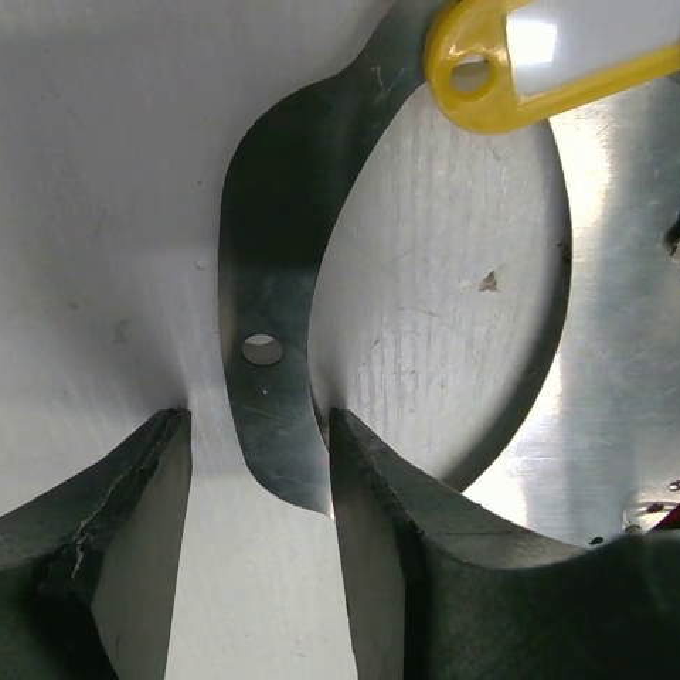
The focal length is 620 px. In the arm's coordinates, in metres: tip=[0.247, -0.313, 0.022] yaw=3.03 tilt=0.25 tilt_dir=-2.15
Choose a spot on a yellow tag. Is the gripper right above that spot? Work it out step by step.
Yellow tag: at (466, 55)
Going straight down, the gripper lands at: (259, 421)
Offset right in the image: about 0.032 m
Offset up in the image: about 0.083 m
Image right, in the arm's axes = (cos(yaw), sin(yaw)) = (cos(3.03), sin(3.03)) = (-0.994, 0.111)
Image up, in the arm's axes = (-sin(yaw), cos(yaw)) = (-0.111, -0.994)
Move = offset right * image right + offset up * image up = 0.032 * (-0.994, 0.111) + 0.083 * (-0.111, -0.994) = (-0.041, -0.079) m
Target = tip + move = (0.247, -0.313) + (-0.041, -0.079) = (0.206, -0.392) m
Length of the move = sqrt((-0.041)^2 + (-0.079)^2) = 0.089 m
Lined up (within 0.02 m)? 0.089 >= 0.02, so no
